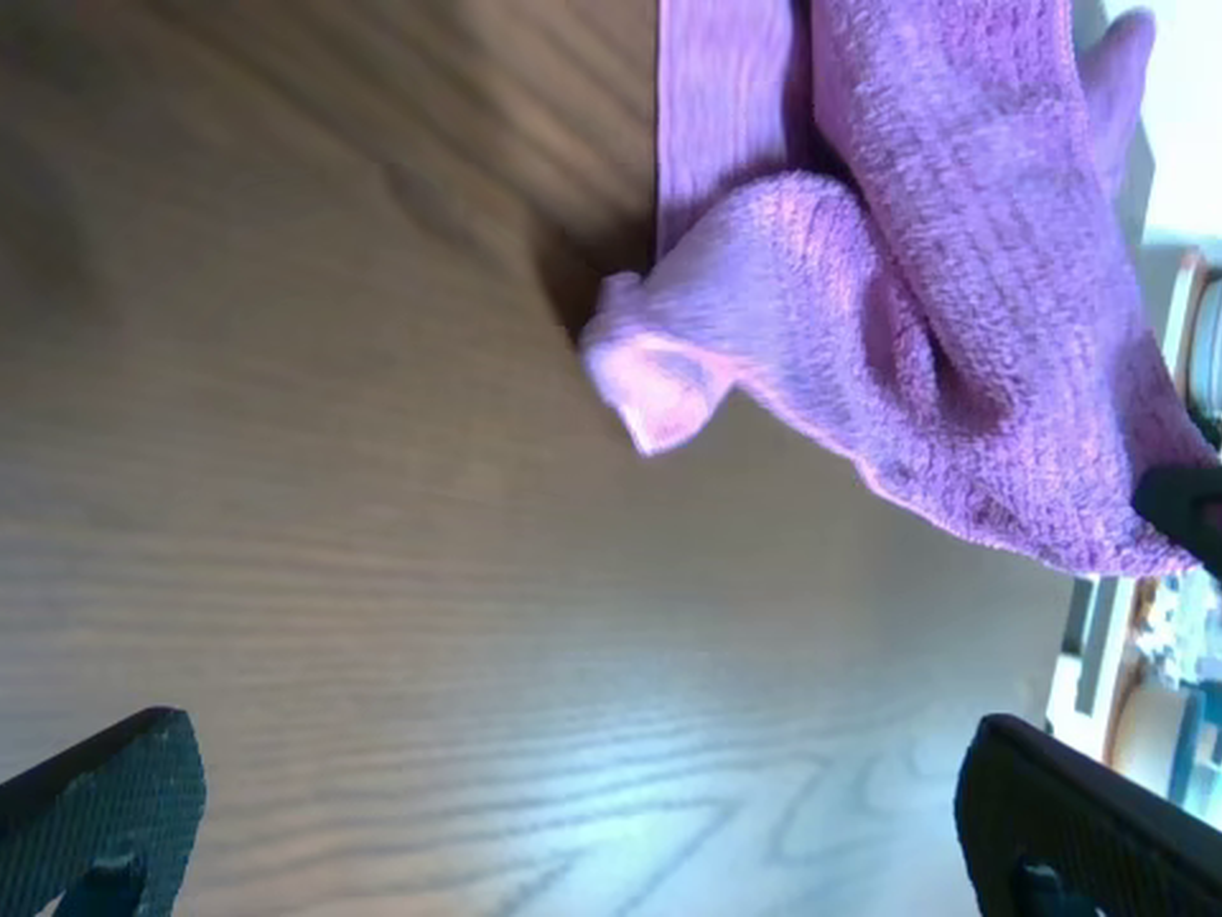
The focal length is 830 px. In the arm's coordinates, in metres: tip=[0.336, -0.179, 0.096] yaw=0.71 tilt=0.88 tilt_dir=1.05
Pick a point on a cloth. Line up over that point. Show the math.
Cloth: at (907, 301)
Spot straight below the gripper: (161, 556)
Gap right in the picture ~ 0.198 m
Gap up in the picture ~ 0.053 m
Picture right, in the arm's axes = (cos(yaw), sin(yaw)) = (cos(0.71), sin(0.71)) = (0.758, 0.652)
Picture up, in the arm's axes = (-sin(yaw), cos(yaw)) = (-0.652, 0.758)
Move = gap right * picture right + gap up * picture up = 0.198 * (0.758, 0.652) + 0.053 * (-0.652, 0.758) = (0.116, 0.169) m
Goal = tip + move = (0.336, -0.179) + (0.116, 0.169) = (0.452, -0.010) m
Length of the move = sqrt(0.116**2 + 0.169**2) = 0.205 m
Lined up before moving (within 0.02 m)? 0.205 >= 0.02, so no
